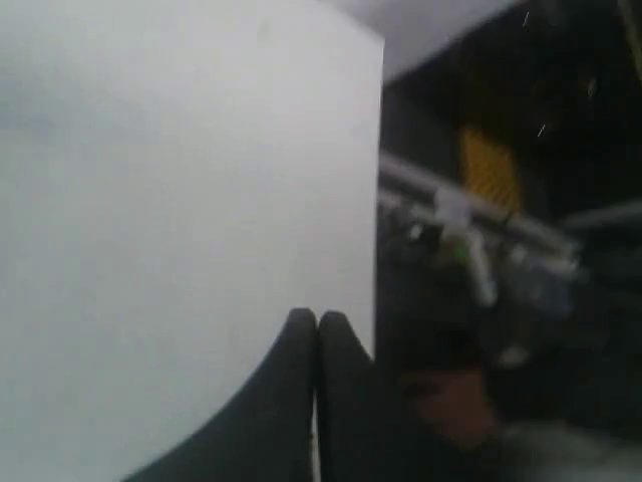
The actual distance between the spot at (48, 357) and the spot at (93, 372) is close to 3 centimetres.
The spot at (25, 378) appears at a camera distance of 29 centimetres.
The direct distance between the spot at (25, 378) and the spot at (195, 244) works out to 14 centimetres.
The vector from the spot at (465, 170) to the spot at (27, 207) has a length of 180 centimetres.
